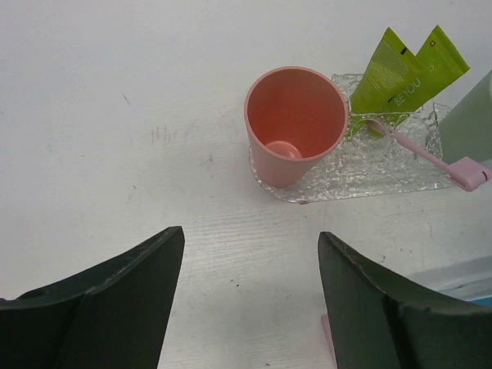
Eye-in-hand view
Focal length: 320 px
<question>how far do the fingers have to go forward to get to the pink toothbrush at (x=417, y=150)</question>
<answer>156 mm.</answer>
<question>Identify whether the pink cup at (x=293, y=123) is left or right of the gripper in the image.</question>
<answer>Right.</answer>
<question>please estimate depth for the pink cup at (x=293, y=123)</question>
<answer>356 mm.</answer>
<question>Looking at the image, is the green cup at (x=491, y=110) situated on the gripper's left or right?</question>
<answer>Right.</answer>
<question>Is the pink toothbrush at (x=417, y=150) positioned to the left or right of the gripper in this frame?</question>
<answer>Right.</answer>
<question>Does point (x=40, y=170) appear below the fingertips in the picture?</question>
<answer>No.</answer>
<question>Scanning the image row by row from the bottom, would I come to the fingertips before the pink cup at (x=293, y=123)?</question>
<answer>Yes.</answer>
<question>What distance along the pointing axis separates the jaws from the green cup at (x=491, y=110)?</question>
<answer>163 mm.</answer>
